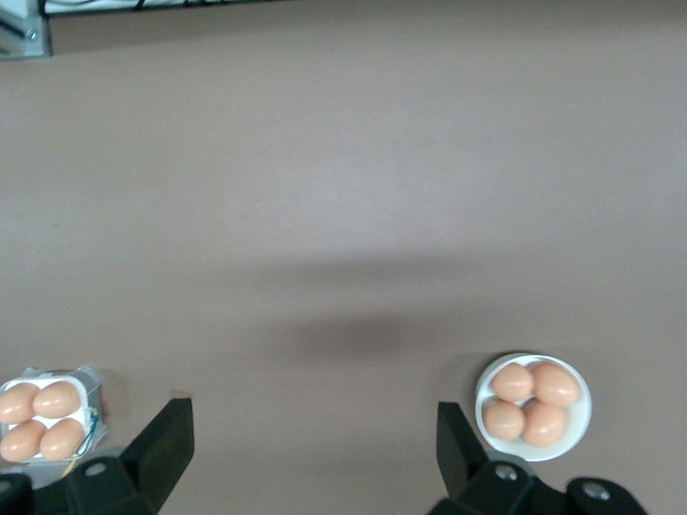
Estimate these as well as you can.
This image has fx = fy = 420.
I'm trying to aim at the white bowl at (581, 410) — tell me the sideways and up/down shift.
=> Right 27.0 cm, down 13.8 cm
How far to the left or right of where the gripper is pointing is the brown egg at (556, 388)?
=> Right 23.7 cm
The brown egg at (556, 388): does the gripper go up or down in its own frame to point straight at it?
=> Down
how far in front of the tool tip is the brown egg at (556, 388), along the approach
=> 26.2 cm
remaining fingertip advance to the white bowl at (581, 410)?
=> 27.0 cm
